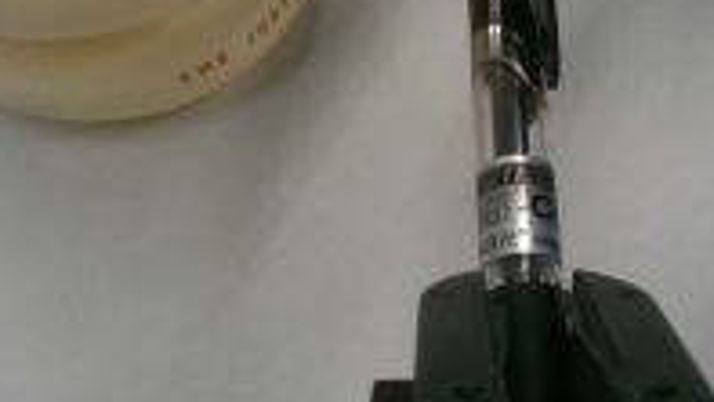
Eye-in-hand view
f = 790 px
What's the spatial distance between point <23, 400> and point <697, 172>? (Unit: cm) Roughly is fine. Number only.
17
the depth at point <639, 277>? (Unit: cm) Roughly is fine. Number only.
18
what depth is point <299, 70> at
(Unit: cm) Roughly is fine. Number only.
20
Looking at this photo, what's the depth of point <23, 400>? (Unit: cm) Roughly is fine. Number only.
17
does the camera sit more than 40 centimeters from point <295, 324>
No.
